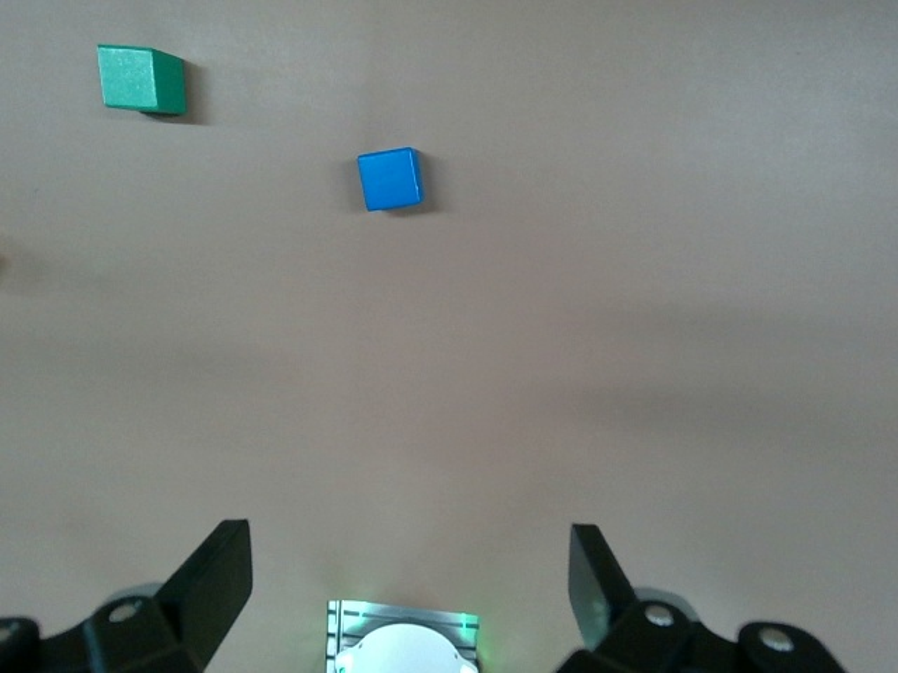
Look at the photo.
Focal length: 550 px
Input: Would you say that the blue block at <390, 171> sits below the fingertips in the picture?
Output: No
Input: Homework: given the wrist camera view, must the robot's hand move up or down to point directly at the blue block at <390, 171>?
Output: Up
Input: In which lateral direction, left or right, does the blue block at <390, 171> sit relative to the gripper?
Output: Left
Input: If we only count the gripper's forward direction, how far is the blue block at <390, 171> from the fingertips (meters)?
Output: 0.336 meters
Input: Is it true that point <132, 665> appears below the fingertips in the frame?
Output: Yes
